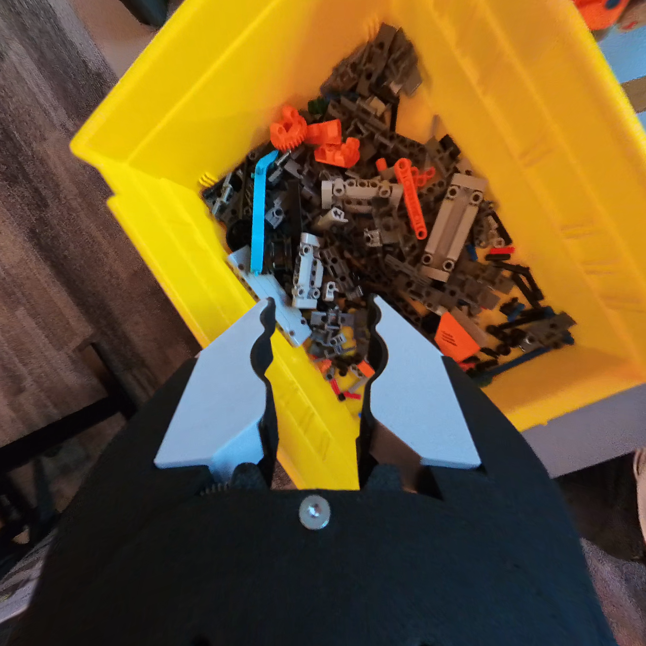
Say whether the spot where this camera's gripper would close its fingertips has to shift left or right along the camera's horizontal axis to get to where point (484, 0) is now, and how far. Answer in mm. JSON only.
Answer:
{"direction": "right", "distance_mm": 74}

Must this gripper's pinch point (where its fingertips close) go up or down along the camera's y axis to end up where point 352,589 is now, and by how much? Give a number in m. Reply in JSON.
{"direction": "down", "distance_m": 0.055}

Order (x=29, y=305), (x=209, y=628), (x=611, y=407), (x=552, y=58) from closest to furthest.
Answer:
(x=209, y=628) < (x=552, y=58) < (x=611, y=407) < (x=29, y=305)

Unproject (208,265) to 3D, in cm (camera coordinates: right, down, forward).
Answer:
(-8.0, -4.1, 19.1)

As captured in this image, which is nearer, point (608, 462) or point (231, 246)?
point (231, 246)

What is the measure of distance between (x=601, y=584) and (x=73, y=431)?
198.7 centimetres

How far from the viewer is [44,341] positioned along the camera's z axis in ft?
4.113

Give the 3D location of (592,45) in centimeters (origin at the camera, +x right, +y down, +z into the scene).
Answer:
(10.0, -10.3, 10.0)

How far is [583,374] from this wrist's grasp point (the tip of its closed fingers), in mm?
175

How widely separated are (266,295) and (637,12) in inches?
8.55

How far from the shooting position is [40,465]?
4.156ft

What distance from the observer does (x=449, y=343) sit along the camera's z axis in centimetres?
21.2

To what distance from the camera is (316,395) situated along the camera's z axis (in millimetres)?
222

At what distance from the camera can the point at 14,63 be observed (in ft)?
3.357

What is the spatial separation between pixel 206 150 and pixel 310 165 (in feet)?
0.250

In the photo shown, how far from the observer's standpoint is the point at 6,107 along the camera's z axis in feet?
3.494

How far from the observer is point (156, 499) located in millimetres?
56

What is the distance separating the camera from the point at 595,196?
12.8 centimetres

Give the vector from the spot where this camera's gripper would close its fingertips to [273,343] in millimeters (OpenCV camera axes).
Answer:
(-38, 30, 55)

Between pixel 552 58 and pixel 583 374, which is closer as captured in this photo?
pixel 552 58

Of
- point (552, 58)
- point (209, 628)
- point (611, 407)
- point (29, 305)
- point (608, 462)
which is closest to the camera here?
point (209, 628)

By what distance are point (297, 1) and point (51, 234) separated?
150.9 centimetres

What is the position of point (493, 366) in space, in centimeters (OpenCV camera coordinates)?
(13.9, 3.5, 22.1)

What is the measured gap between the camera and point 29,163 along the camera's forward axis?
3.583 feet

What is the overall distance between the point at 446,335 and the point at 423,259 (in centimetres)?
6.2

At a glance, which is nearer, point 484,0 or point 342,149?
point 484,0

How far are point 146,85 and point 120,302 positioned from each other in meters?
1.249
